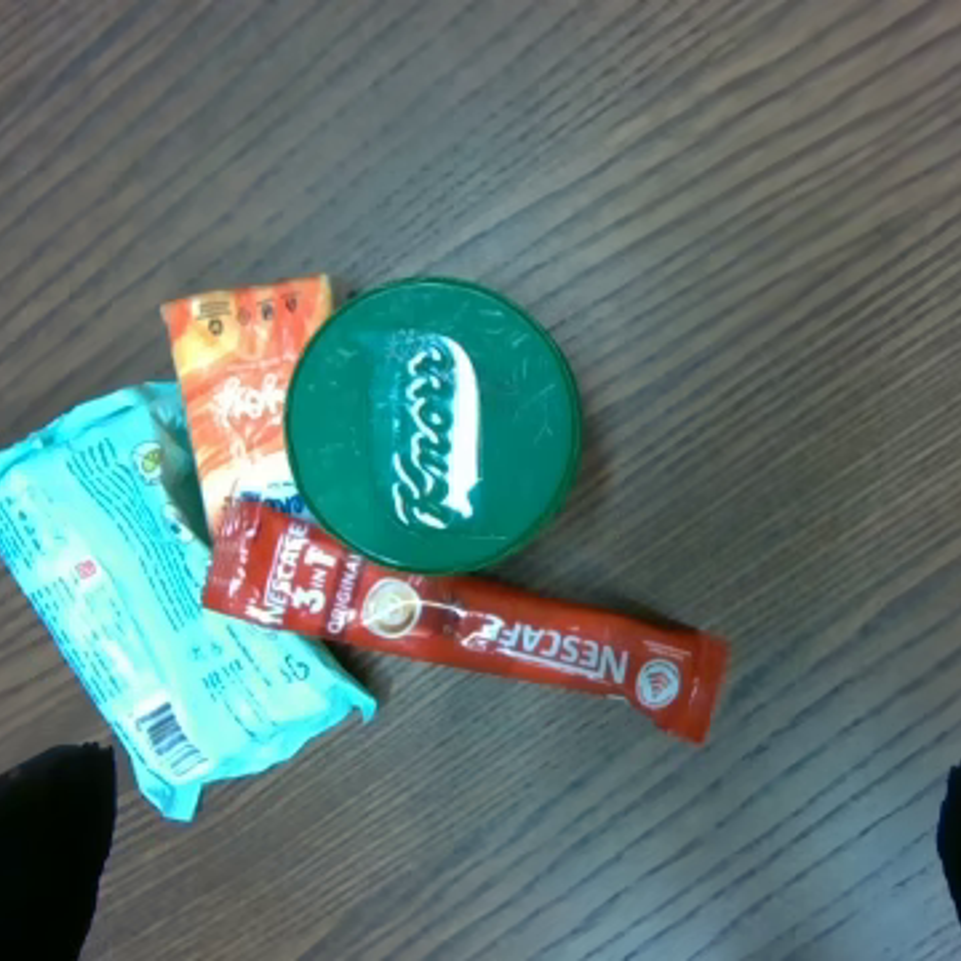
- Is the x-value of the teal packet near 214,692 larger than that of the green lid in the image?
- no
- After turning this image a quarter turn clockwise, is the barcode below or above the green lid?
- above
- Suppose someone pokes the barcode so it slides right in the picture; does it go toward the centre or away from the centre of the frame?
- toward the centre
